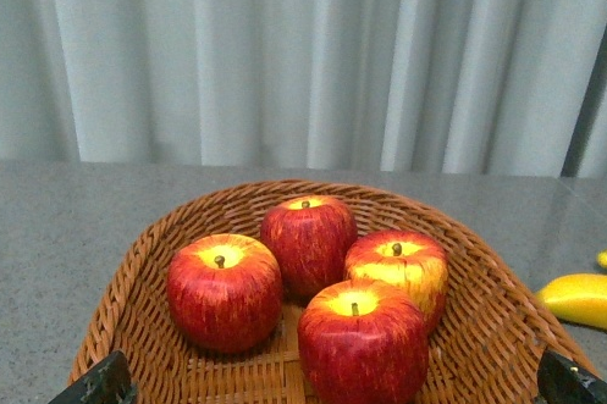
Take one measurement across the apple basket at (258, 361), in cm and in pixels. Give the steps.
Physical size ≈ 23.9 cm
Edge pixels: (75, 361), (588, 361)
Apparent size = 588 − 75 = 513 px
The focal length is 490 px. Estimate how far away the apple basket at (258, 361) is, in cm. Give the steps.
Distance = focal length × physical size ÷ apparent size = 490 × 23.9 ÷ 513 = 22.8 cm
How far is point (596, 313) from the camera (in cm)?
34.8
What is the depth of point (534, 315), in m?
0.259
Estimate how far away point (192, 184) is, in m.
0.588
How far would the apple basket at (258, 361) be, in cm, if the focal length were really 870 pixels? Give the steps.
Distance = focal length × physical size ÷ apparent size = 870 × 23.9 ÷ 513 = 40.5 cm
